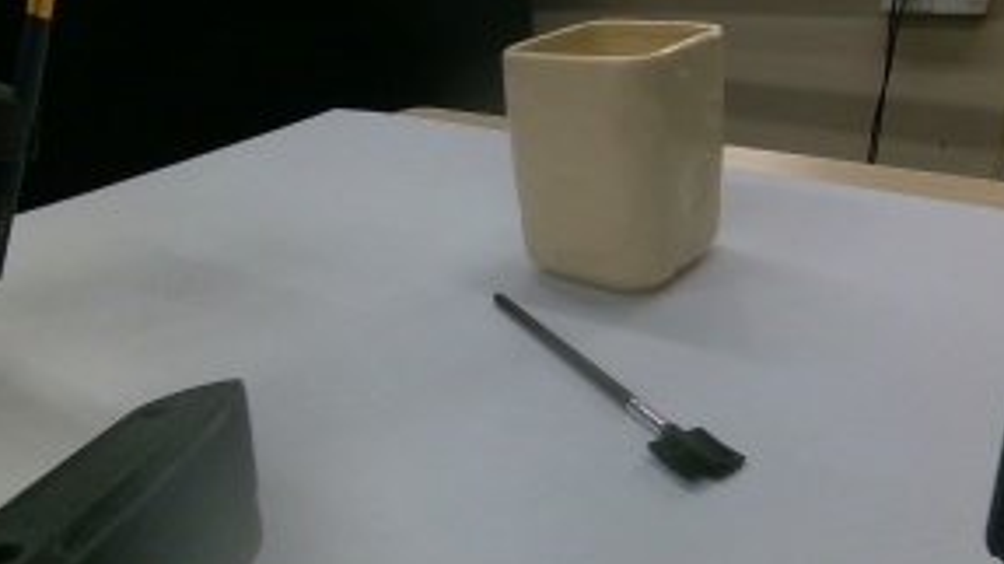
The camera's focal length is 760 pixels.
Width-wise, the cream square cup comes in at 0.10 m.
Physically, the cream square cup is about 0.14 m in length.
